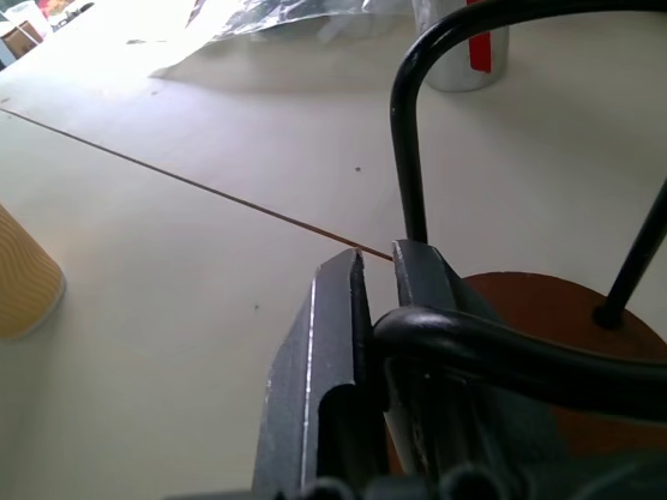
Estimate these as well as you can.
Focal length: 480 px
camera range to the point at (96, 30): 505mm
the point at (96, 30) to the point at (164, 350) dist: 442mm
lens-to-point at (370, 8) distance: 318mm
